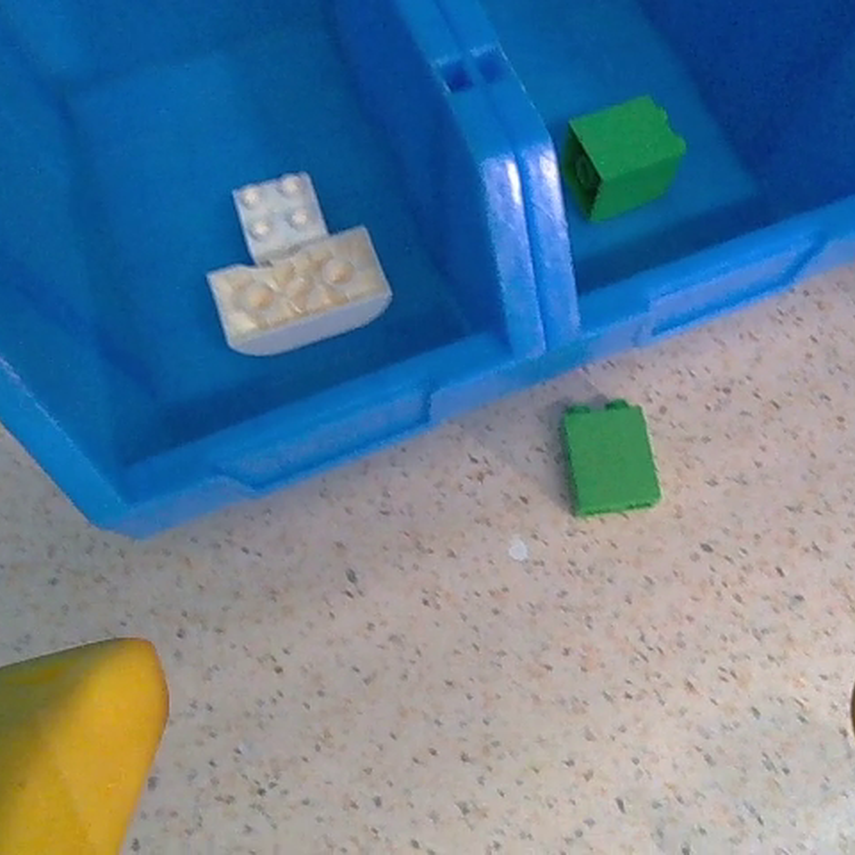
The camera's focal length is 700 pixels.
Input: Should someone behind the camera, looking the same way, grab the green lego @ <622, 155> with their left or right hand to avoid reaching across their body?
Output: right
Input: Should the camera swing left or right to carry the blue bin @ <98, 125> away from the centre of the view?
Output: right
